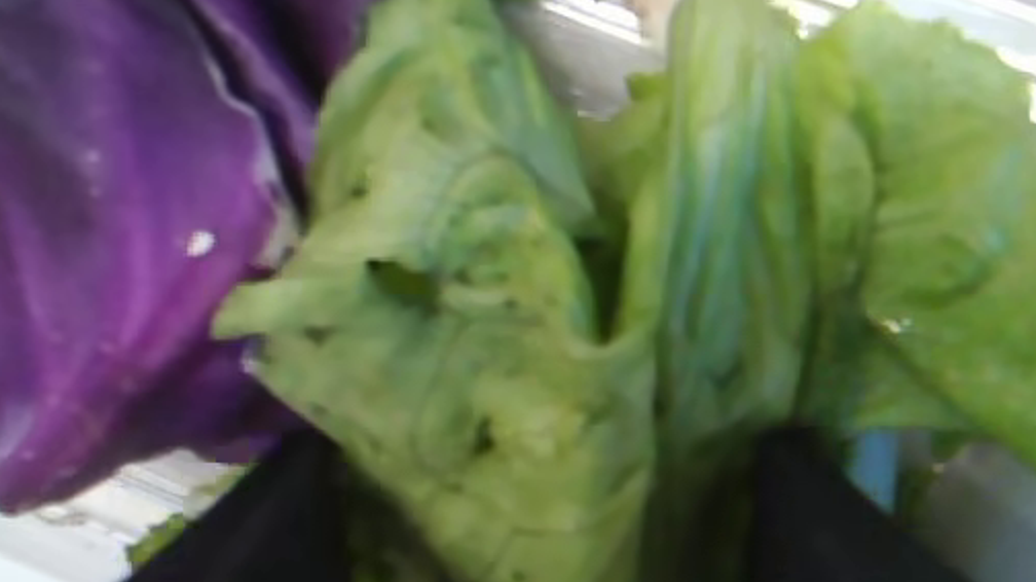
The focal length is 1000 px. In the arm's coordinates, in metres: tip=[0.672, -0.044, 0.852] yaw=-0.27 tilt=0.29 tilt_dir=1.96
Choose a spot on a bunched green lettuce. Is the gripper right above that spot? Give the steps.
Bunched green lettuce: at (566, 369)
Spot straight below the gripper: (549, 511)
Gap right in the picture ≈ 0.005 m
Gap up in the picture ≈ 0.023 m
Picture right, in the arm's axes = (cos(yaw), sin(yaw)) = (cos(-0.27), sin(-0.27)) = (0.964, -0.267)
Picture up, in the arm's axes = (-sin(yaw), cos(yaw)) = (0.267, 0.964)
Move = gap right × picture right + gap up × picture up = 0.005 × (0.964, -0.267) + 0.023 × (0.267, 0.964) = (0.011, 0.021) m
Target = tip + move = (0.672, -0.044) + (0.011, 0.021) = (0.683, -0.023) m
Length of the move = √(0.011² + 0.021²) = 0.024 m
Lined up (within 0.02 m)? 0.024 ≥ 0.02, so no
